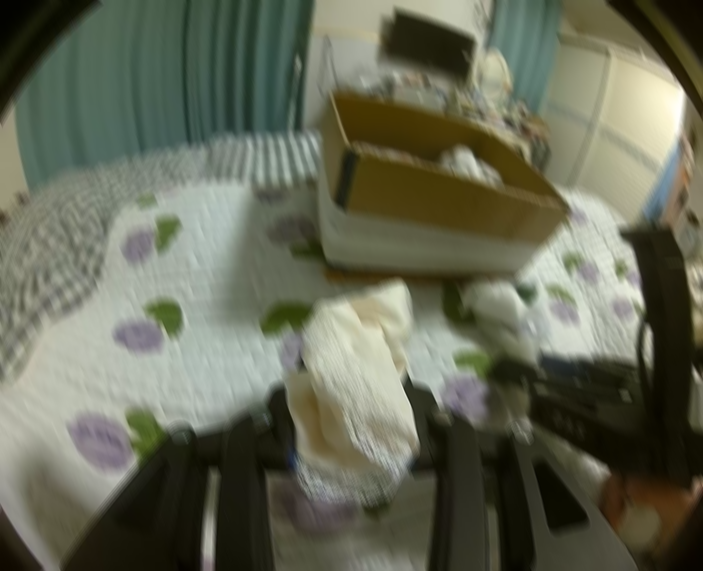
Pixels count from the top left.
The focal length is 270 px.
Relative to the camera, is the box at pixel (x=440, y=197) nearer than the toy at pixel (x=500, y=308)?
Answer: Yes.
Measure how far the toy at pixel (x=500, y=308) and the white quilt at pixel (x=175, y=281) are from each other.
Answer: 27.1 cm.
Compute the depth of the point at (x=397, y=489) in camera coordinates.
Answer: 12.5 cm.
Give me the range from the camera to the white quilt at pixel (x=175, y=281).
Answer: 19.7 cm.
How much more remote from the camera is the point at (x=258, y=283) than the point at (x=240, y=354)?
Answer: 3.9 cm.
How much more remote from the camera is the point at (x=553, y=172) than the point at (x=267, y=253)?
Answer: 160.0 cm.
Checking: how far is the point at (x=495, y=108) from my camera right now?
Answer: 164.7 cm.
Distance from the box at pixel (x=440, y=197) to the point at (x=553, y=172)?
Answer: 273.9 cm.
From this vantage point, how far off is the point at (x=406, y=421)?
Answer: 6.8 cm.
